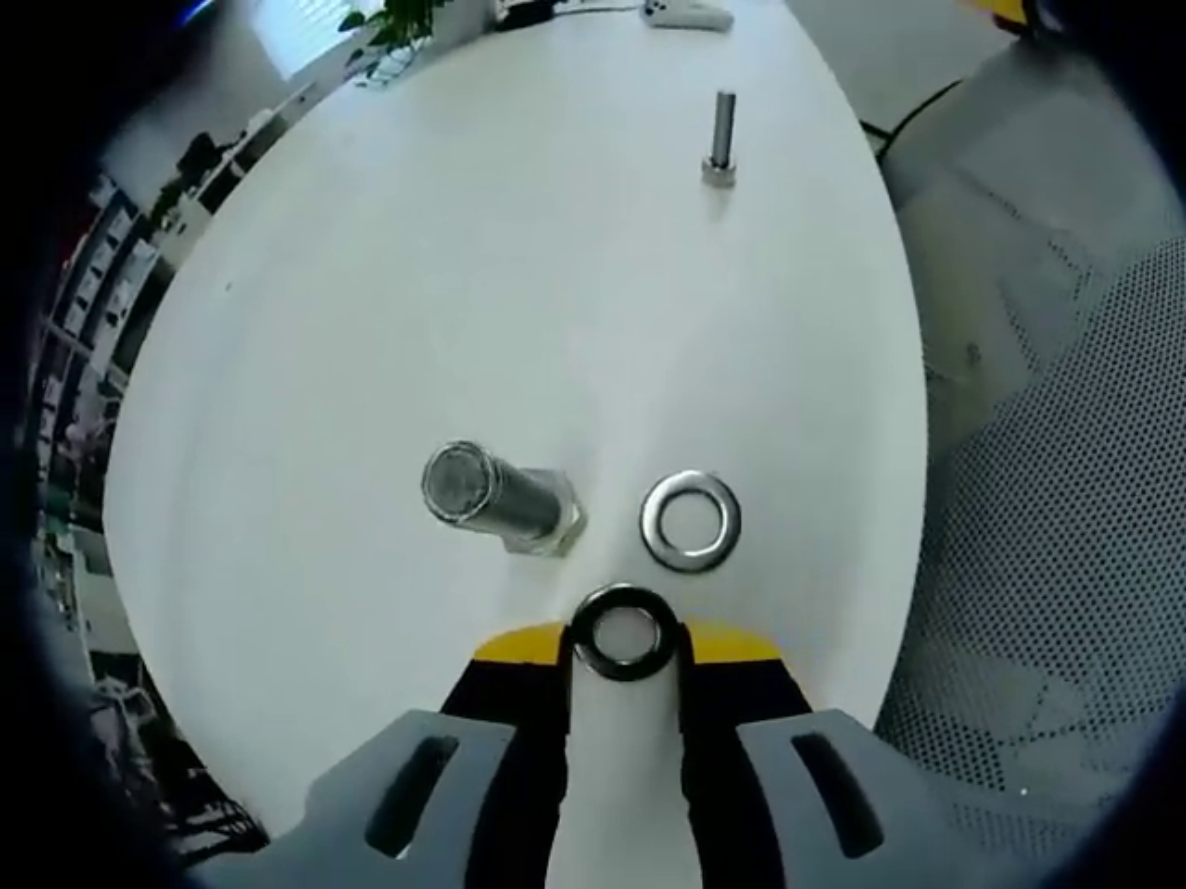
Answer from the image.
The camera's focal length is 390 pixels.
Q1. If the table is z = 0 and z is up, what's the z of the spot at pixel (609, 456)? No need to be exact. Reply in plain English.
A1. Relative to the table, the height of the spot at pixel (609, 456) is 0 cm.

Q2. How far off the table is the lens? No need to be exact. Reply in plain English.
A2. The camera is 15 cm above the table.

